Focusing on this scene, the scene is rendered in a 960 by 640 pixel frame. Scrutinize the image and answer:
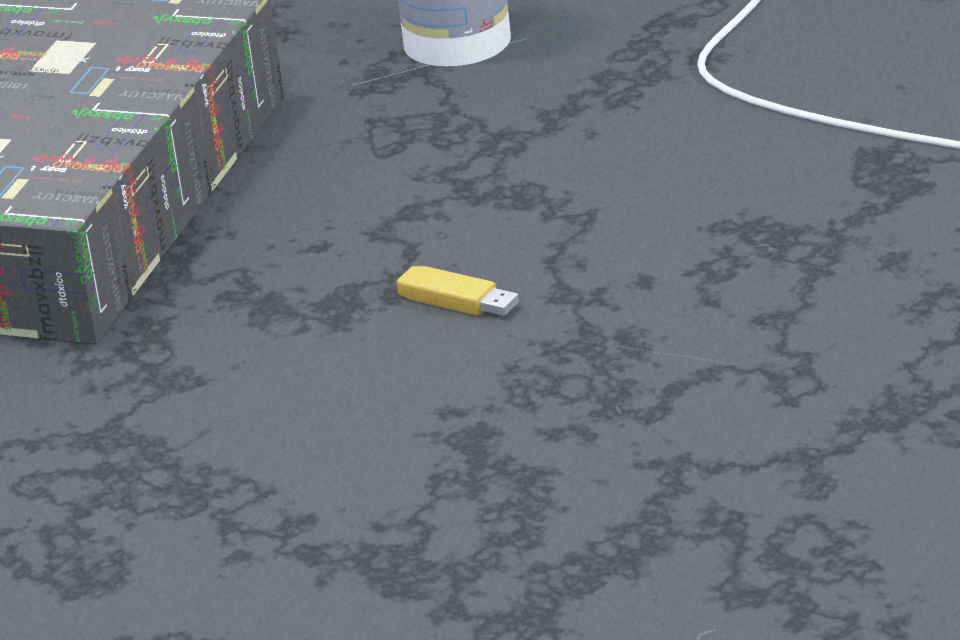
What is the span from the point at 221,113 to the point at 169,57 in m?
0.035

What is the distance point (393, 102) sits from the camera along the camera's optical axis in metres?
1.585

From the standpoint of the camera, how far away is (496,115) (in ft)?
5.131

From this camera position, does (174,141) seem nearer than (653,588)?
No

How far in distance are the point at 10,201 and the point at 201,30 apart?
0.163m

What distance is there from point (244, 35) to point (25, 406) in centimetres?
24.4

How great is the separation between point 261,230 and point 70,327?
0.113 metres

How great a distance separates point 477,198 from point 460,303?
98 mm

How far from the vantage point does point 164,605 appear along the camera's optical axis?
125.9 cm

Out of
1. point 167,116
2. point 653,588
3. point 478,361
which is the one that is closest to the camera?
point 653,588

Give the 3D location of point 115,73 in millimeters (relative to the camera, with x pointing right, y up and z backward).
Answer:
(-165, 111, -1513)

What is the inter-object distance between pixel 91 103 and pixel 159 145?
4.5cm

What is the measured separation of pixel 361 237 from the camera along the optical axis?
1480 millimetres

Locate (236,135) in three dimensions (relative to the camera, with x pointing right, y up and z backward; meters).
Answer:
(-0.113, 0.085, -1.548)

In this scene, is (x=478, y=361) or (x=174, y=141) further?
(x=174, y=141)

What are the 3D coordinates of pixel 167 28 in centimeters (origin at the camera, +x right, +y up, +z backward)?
(-14.4, 13.5, -154.7)

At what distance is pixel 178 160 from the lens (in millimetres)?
1488

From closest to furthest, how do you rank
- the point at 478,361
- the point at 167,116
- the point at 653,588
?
1. the point at 653,588
2. the point at 478,361
3. the point at 167,116

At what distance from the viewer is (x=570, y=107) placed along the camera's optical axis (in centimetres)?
156.4

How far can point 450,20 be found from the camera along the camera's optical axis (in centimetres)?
159.8

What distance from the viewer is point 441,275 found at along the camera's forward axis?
1427mm

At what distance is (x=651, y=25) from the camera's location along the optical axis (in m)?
1.627

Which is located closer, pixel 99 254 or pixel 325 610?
pixel 325 610
